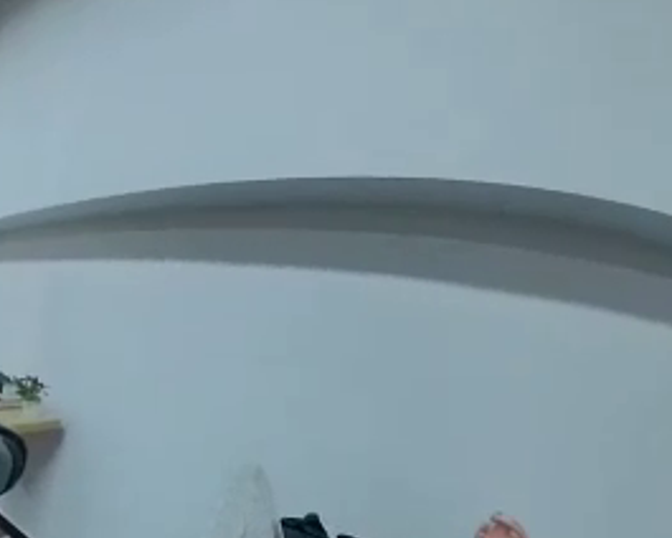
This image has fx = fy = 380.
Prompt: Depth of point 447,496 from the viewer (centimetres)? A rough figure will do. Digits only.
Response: 73

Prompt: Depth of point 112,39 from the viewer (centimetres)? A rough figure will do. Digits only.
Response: 118

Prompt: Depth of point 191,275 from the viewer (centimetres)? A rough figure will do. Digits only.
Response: 101

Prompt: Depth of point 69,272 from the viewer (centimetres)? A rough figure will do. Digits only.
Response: 117

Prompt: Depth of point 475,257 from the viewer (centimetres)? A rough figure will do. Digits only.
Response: 84

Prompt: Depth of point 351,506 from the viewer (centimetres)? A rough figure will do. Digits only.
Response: 77

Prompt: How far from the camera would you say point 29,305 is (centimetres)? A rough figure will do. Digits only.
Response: 121

